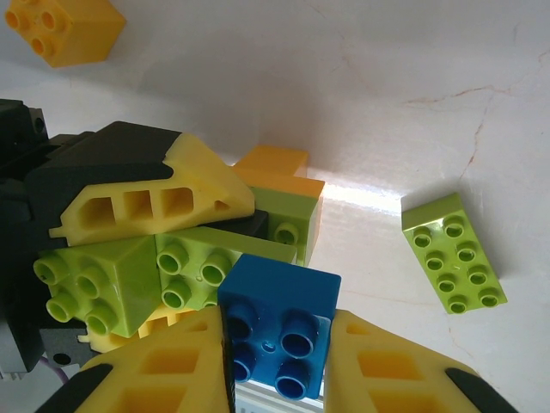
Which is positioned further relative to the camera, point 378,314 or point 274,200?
point 378,314

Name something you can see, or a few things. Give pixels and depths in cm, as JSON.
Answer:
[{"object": "orange brick", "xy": [64, 30], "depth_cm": 16.4}]

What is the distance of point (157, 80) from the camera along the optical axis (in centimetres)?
20.4

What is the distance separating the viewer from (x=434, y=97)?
0.164 meters

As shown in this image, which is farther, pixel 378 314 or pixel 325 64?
pixel 378 314

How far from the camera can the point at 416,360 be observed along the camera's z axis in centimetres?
6.6

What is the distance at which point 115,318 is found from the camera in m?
0.108

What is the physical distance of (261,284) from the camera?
91 mm

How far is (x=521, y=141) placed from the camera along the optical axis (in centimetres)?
16.1

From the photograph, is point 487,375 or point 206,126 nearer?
point 206,126

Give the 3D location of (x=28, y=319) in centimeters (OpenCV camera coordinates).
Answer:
(-8.4, 3.9, 11.4)

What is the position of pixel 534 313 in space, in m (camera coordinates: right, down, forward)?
(0.157, 0.064, 0.201)

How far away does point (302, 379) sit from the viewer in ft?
0.289

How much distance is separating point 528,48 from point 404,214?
0.094 m

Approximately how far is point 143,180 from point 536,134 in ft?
0.573

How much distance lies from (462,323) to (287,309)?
187mm

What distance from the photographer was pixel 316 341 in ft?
0.282

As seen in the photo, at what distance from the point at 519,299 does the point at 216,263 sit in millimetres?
193
